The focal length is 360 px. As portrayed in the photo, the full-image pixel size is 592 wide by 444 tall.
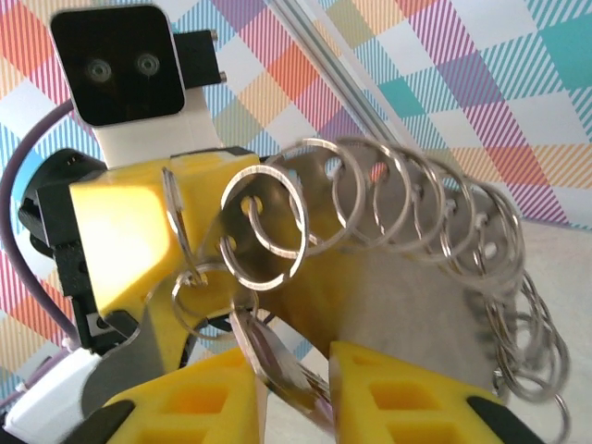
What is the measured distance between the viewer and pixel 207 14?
70.5 cm

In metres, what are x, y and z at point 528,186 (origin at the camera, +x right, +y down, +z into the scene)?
(0.419, -0.065, 0.637)

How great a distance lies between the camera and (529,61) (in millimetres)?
461

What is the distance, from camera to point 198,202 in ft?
0.235

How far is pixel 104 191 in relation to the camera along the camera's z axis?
0.082 meters

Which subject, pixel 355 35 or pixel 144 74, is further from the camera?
pixel 355 35

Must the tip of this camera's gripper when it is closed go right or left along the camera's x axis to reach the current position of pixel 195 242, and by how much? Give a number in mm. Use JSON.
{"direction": "left", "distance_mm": 20}

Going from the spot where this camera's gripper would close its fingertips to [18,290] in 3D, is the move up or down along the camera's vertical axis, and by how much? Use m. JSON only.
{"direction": "down", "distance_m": 0.093}

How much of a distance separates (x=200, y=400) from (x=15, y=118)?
764 mm

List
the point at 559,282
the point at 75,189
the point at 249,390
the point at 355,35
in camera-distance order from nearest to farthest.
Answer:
the point at 249,390 → the point at 75,189 → the point at 559,282 → the point at 355,35

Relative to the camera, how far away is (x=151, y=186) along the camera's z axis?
0.074 metres

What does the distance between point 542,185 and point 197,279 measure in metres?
0.696

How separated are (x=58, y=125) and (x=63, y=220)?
2.122 ft

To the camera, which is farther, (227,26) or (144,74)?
(227,26)

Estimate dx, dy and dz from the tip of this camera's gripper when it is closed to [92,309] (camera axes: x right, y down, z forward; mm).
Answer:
(-80, -1, 50)

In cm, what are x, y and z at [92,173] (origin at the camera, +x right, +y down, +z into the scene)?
(-6.6, -1.7, 12.1)

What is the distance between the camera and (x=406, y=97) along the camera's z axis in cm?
70.7

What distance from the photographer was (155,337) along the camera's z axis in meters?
0.085

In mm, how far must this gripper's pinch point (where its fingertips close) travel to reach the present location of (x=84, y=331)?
98

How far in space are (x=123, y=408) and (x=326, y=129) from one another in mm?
810

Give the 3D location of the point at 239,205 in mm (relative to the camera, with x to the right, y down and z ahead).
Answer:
(-11, -3, 73)

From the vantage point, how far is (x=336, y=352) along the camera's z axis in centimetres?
8.1

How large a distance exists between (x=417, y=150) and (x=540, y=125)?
0.313 meters

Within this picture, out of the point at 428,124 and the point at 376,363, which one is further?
the point at 428,124

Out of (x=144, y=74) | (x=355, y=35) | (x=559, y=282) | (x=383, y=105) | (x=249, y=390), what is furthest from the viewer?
(x=383, y=105)

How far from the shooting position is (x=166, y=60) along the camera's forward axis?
14.2 centimetres
